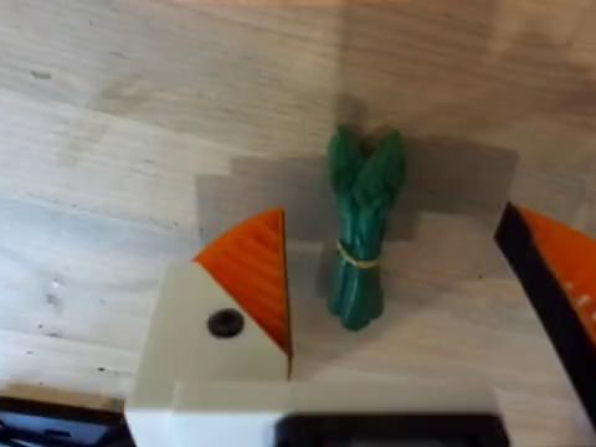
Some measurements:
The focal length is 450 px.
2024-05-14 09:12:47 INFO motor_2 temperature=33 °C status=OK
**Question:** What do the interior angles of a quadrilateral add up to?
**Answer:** They add up to 360 degrees.

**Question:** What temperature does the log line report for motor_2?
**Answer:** 33 °C

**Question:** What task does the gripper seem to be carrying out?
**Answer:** It seems to be about to grasp the green bundle lying between its jaws.

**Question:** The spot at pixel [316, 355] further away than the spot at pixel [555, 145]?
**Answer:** yes

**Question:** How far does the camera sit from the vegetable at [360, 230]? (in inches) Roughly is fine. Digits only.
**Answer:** 8

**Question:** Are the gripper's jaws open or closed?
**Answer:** The jaws are open, with a gap between them.

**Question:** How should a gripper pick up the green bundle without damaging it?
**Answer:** Close the jaws gently around its middle and avoid squeezing too hard.

